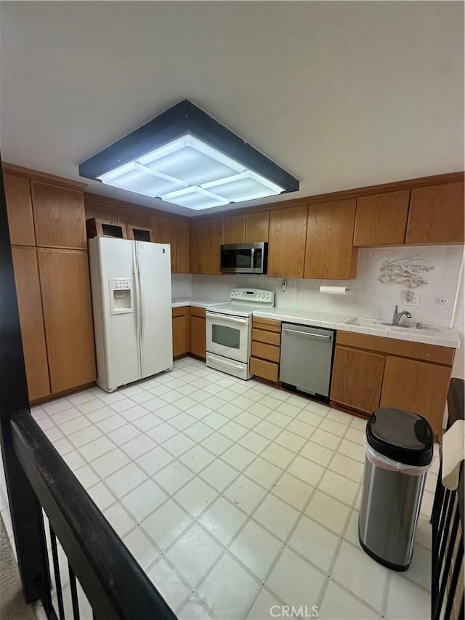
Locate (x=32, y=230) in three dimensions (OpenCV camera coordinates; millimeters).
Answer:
(-1925, -762, 2451)

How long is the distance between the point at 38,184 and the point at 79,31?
6.54ft

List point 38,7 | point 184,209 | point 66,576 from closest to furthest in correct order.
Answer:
point 38,7, point 66,576, point 184,209

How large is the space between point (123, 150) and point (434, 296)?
3.00 metres

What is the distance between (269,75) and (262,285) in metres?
2.74

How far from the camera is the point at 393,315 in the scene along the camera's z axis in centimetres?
272

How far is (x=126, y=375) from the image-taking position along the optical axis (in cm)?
307

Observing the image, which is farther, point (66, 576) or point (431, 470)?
point (431, 470)

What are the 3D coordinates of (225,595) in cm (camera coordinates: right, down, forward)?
(-3, 131, 117)

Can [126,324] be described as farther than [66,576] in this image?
Yes

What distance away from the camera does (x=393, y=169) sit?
2.08 meters

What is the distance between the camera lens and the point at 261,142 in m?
1.71

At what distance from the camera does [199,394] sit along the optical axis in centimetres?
299

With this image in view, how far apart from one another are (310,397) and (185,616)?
2.18m

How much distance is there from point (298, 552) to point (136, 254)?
9.63 ft

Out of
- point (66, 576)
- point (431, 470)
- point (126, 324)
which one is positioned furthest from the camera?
point (126, 324)

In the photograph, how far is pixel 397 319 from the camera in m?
2.62

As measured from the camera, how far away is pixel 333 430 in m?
2.37

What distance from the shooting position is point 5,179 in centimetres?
226

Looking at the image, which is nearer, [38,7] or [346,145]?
[38,7]

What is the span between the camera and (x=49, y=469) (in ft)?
2.36

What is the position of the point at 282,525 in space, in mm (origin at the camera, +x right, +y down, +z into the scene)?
(290, 1257, 1484)

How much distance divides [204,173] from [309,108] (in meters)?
0.93
